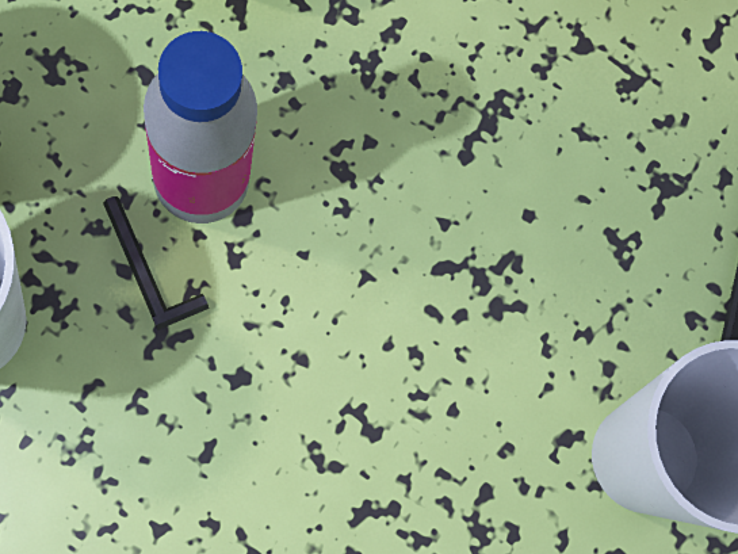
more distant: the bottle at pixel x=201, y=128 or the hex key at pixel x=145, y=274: the hex key
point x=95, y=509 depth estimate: 53.3 cm
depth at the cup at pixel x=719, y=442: 54.7 cm
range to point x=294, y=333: 56.0 cm
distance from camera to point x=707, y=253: 59.3 cm
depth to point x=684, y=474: 56.5 cm
